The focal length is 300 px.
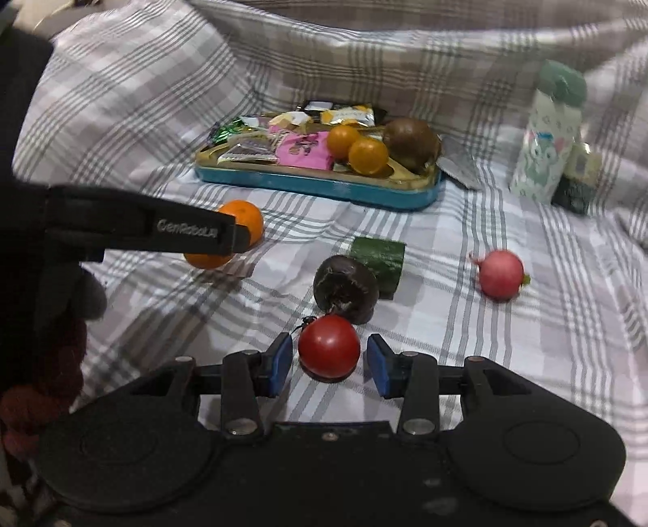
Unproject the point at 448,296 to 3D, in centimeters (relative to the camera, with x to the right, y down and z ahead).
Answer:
(8.4, 2.1, 20.6)

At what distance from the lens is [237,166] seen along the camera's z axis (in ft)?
1.037

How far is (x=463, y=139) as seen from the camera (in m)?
0.388

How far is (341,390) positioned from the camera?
0.518 ft

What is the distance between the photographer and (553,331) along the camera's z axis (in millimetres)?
175

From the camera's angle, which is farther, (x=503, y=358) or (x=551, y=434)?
(x=503, y=358)

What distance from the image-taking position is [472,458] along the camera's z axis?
44mm

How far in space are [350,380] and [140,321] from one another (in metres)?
0.152

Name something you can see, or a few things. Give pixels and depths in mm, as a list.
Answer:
- dark round fruit (346, 290): 168 mm
- red tomato (329, 347): 128 mm

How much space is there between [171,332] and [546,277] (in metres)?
0.301

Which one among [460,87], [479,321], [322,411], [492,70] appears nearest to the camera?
[322,411]

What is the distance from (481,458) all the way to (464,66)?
1.378 feet

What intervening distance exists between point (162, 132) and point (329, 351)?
1.270 ft

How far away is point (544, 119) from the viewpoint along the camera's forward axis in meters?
0.247

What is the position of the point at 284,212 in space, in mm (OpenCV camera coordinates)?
(-47, -53, 291)

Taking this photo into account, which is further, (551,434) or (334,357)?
(334,357)

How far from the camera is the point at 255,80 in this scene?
1.451 feet

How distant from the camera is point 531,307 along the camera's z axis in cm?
19.4
